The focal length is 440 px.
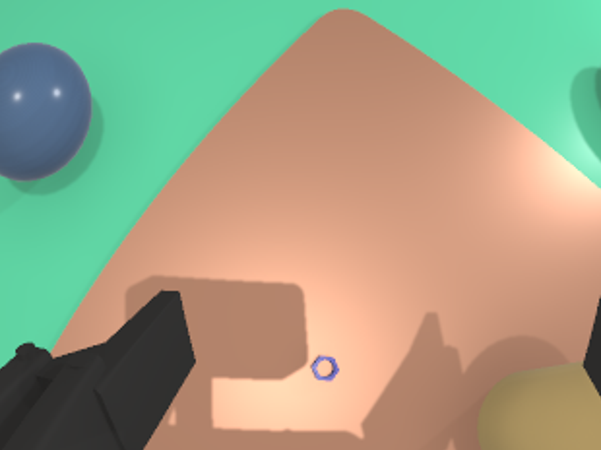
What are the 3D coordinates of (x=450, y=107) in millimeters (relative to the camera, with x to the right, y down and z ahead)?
(76, -61, 214)

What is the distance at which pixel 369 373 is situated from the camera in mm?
174

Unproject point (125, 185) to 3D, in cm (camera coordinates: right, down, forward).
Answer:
(-7.8, -1.7, 18.7)

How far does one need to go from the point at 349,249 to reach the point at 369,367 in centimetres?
5.1

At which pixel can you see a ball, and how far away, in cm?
(30, 111), 13.9 cm

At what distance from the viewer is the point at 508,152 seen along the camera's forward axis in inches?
8.31

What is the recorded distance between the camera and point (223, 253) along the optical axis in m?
0.181

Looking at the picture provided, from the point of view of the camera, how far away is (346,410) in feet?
0.554

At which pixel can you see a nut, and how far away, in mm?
[334, 367], 169 mm

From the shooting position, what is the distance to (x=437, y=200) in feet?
0.651

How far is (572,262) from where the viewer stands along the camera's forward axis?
0.198 metres

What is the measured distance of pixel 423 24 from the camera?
0.231m

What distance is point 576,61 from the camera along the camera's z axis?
243 millimetres

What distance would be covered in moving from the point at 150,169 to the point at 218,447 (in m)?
0.119
